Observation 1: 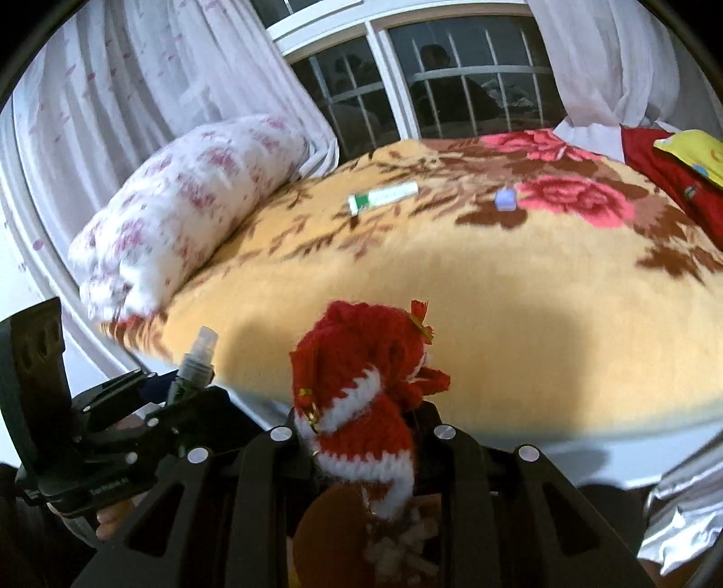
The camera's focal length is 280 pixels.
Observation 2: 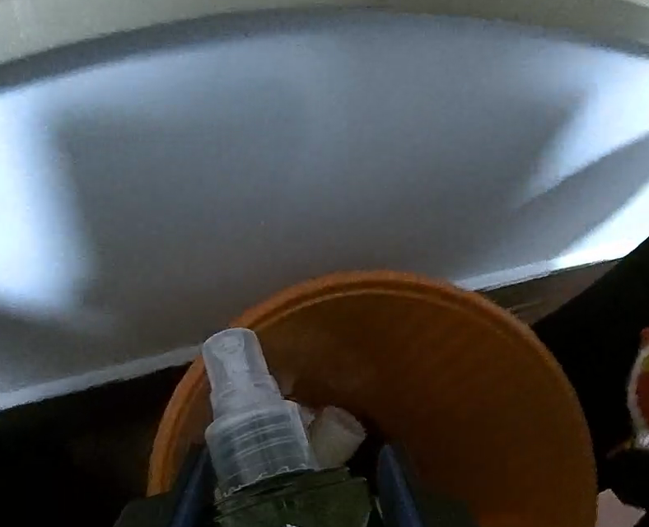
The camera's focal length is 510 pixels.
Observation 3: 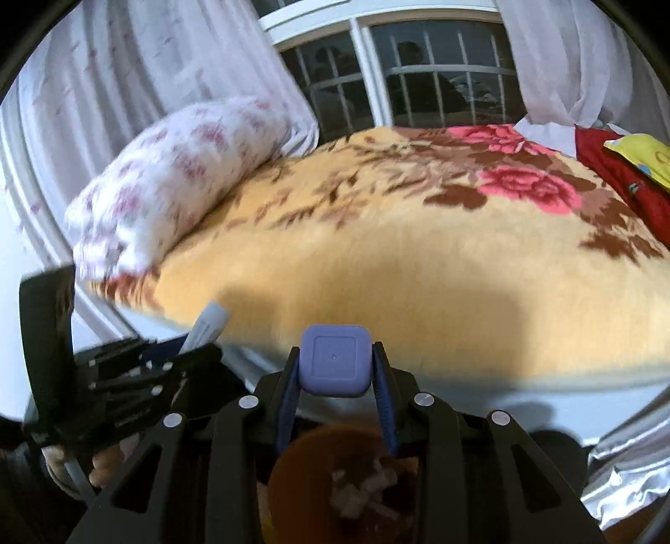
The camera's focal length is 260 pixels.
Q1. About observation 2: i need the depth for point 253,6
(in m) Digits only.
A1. 0.112

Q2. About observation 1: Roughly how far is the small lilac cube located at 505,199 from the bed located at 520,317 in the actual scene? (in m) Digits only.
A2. 0.241

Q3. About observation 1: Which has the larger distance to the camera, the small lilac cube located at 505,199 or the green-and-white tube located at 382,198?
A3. green-and-white tube

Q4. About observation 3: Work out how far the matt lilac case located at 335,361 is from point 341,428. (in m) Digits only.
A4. 0.320

